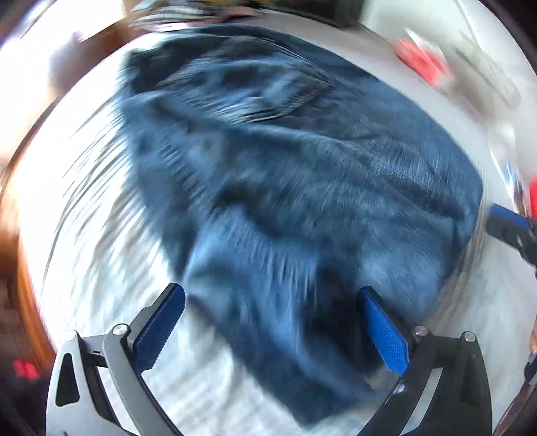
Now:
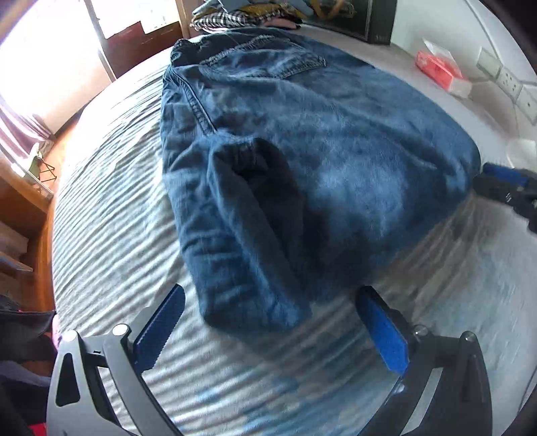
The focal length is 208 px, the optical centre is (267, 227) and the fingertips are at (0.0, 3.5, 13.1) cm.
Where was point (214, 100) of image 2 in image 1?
[209, 156]
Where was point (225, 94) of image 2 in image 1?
[221, 145]
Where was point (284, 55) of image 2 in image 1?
[280, 71]
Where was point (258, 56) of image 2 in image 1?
[244, 73]
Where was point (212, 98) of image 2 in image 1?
[205, 153]
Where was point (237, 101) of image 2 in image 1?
[242, 159]
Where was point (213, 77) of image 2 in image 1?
[196, 118]
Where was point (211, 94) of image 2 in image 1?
[201, 146]
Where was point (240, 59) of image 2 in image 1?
[222, 80]
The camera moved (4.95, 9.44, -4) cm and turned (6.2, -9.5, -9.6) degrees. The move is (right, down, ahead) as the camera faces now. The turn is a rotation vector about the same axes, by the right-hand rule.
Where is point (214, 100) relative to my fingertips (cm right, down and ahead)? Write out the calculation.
Same point in image 1: (209, 156)
Lens distortion: too large to triangulate
Estimated depth ≈ 17.7 cm
Right of the camera ≈ -5.4 cm
Down from the camera ≈ -12.9 cm
From the fingertips = (right, down, depth) − fingertips = (-5.4, -12.9, 17.7) − (0.0, 3.5, 13.1) = (-5.4, -16.4, 4.6) cm
Between the fingers? no
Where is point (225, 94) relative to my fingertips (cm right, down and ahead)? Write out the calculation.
Same point in image 1: (221, 145)
Lens distortion: too large to triangulate
Estimated depth ≈ 18.0 cm
Right of the camera ≈ -4.4 cm
Down from the camera ≈ -13.8 cm
From the fingertips = (right, down, depth) − fingertips = (-4.4, -13.8, 18.0) − (0.0, 3.5, 13.1) = (-4.4, -17.3, 4.9) cm
Between the fingers? no
